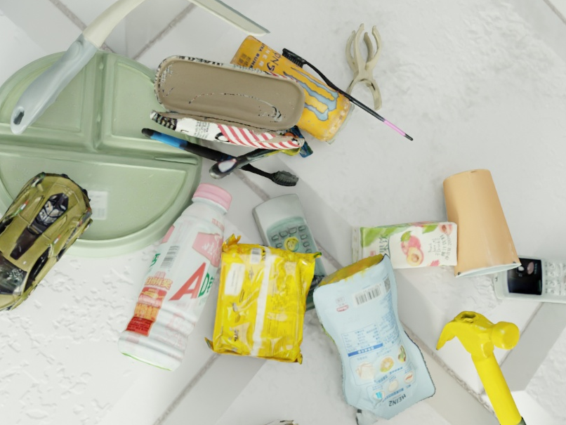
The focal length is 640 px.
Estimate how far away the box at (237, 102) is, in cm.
67.6
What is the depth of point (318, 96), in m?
0.709
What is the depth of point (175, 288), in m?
0.642
